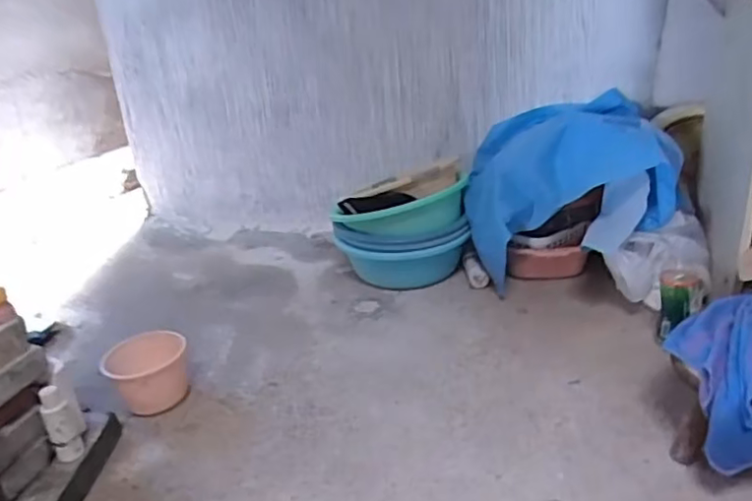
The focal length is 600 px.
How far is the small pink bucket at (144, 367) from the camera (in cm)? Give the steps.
Opposite edges: (99, 370), (187, 371)
Physical span ~ 17.3 cm
Span in the image = sqrt((187 - 99)**2 + (371 - 370)**2) = 88 px
Depth = focal length * physical span / span in the image = 600 * 17.3 / 88 = 118.0 cm
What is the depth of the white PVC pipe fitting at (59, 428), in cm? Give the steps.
Opposite edges: (50, 385), (75, 460)
Physical span ~ 13.0 cm
Span in the image = sqrt((75 - 50)**2 + (460 - 385)**2) = 79 px
Depth = focal length * physical span / span in the image = 600 * 13.0 / 79 = 98.7 cm
